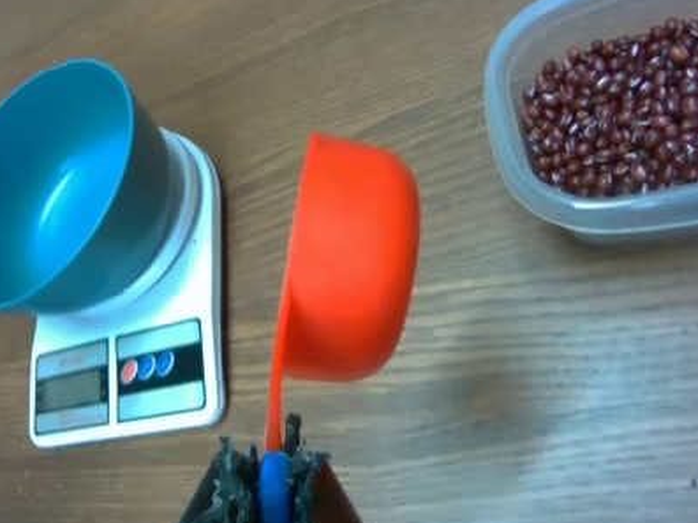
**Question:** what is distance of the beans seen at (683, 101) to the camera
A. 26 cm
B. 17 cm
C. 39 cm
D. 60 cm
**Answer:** A

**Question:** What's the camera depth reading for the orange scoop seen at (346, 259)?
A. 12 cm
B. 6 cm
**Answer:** A

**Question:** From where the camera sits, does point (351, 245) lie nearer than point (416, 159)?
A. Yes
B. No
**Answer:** A

